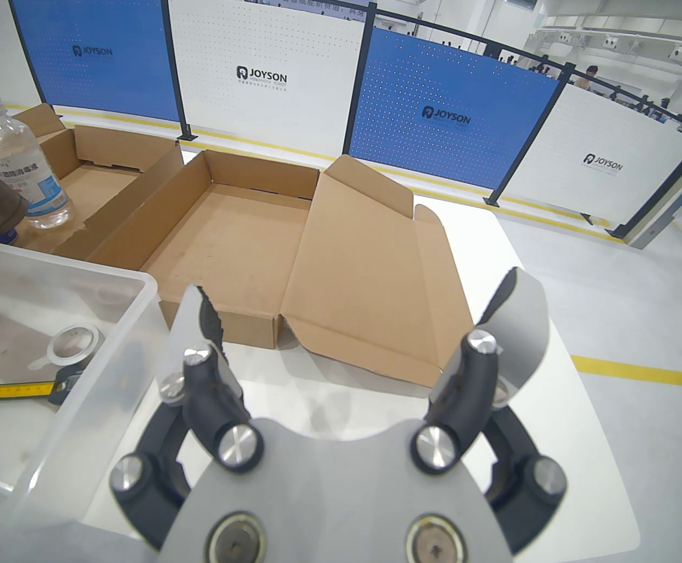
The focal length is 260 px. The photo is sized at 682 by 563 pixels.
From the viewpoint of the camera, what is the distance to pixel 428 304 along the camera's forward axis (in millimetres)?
378

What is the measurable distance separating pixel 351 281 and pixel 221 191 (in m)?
0.325

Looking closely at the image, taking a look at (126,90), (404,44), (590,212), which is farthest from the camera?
(590,212)

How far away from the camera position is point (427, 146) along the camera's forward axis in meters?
2.186

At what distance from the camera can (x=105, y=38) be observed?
1.822 m

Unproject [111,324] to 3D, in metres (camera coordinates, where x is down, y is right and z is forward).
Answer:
(0.049, -0.262, 0.286)

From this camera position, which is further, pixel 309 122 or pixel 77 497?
pixel 309 122

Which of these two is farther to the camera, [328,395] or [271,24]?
[271,24]

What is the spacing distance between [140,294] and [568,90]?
2783mm

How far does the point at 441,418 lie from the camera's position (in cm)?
6.8

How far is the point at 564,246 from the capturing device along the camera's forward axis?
2.075m

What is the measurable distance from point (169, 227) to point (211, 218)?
2.51 inches

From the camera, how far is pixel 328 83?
1951 mm

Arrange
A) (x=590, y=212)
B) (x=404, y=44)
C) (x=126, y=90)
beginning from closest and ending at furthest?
1. (x=404, y=44)
2. (x=126, y=90)
3. (x=590, y=212)

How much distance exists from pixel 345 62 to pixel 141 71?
1759mm

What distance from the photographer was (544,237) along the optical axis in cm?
211.4

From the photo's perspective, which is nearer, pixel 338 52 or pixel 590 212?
pixel 338 52

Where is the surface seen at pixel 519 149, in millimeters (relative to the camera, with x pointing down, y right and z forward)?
(-1110, 1507, 2084)

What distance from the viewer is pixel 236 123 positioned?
226.2cm

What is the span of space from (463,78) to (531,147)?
827 millimetres

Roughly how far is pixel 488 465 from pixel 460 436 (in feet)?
0.897

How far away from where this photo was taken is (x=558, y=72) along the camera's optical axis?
5.641 feet

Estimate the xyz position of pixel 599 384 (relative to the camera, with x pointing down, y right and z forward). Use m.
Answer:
(0.532, 1.323, 1.259)
